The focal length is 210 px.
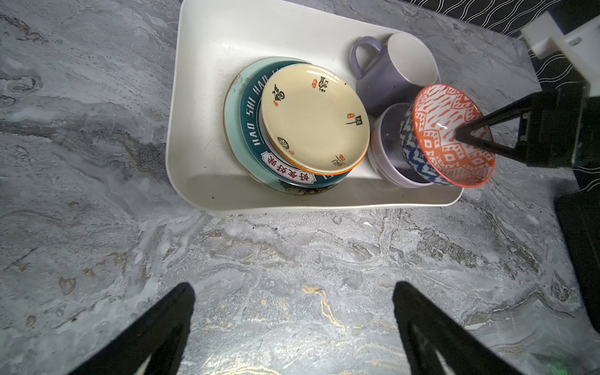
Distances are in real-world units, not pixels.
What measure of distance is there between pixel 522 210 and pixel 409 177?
1.106 ft

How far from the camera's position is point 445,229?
1.155ft

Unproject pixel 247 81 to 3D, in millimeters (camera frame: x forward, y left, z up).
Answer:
(286, 67, 121)

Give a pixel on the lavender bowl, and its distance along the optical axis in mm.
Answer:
(389, 146), 288 mm

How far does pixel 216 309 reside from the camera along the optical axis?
0.23 m

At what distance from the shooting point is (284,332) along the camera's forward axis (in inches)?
9.73

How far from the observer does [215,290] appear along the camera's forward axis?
0.782 ft

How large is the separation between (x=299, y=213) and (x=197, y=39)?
25.8 cm

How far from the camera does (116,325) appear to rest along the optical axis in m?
0.21

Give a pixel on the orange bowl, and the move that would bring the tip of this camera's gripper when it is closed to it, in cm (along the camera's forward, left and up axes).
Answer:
(438, 152), offset (19.9, -20.0, 8.2)

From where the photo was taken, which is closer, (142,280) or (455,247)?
(142,280)

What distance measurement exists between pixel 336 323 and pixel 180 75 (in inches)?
12.81

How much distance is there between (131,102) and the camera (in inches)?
10.36

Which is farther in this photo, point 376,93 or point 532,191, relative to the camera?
point 532,191

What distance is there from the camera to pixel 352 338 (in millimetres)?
267

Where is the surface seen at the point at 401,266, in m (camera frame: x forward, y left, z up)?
(0.312, -0.157, -0.124)

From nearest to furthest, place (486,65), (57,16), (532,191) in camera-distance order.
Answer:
(57,16)
(532,191)
(486,65)

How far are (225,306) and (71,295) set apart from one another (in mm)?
145

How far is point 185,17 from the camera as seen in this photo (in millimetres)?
236
